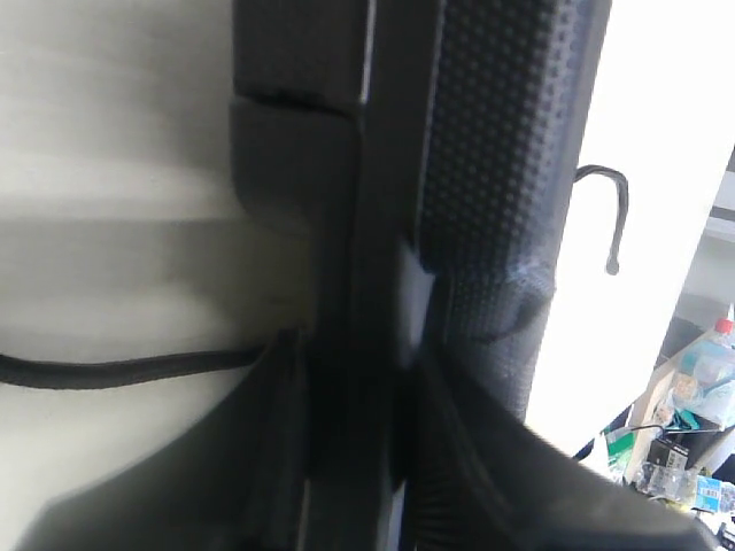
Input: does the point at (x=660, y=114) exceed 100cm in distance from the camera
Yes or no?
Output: No
